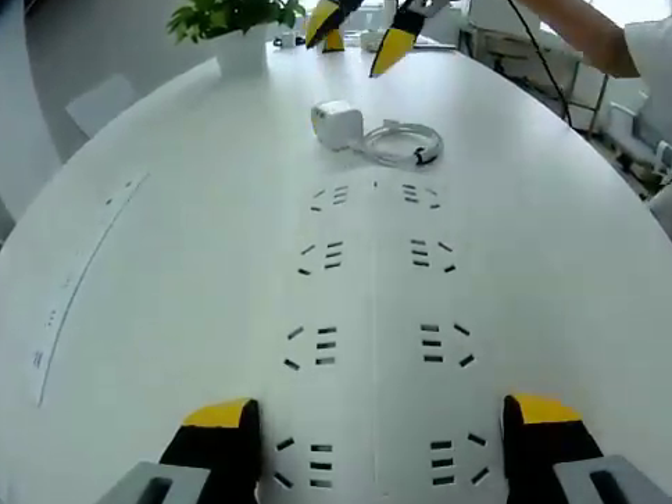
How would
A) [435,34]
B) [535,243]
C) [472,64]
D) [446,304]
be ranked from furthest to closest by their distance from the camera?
[435,34] > [472,64] > [535,243] > [446,304]

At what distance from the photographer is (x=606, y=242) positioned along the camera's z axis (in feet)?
0.510

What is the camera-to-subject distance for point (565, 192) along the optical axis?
198 millimetres

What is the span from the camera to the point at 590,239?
16.0 centimetres

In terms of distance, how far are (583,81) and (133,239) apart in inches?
109.96

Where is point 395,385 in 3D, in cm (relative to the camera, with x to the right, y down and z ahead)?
(1.8, 4.3, 8.6)

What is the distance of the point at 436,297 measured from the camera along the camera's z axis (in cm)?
11.4

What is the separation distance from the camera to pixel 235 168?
10.54 inches

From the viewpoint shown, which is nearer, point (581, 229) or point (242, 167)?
point (581, 229)

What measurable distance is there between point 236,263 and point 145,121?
0.586 meters

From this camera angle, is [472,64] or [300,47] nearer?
[472,64]

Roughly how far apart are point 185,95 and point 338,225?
712 mm

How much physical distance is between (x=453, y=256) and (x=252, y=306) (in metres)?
0.111

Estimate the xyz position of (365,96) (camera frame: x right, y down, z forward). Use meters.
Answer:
(0.036, -0.219, 0.371)

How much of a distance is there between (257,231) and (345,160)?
4.06 inches

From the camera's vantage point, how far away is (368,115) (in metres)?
0.317

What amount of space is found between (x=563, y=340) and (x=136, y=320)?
0.857ft

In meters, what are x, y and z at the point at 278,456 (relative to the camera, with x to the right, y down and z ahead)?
(-0.021, 0.066, 0.078)

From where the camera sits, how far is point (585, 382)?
0.324ft

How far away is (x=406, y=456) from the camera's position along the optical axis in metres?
0.070

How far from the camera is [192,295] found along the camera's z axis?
0.171m

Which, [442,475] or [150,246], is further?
[150,246]

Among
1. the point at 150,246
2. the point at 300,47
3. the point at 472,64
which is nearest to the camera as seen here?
the point at 150,246
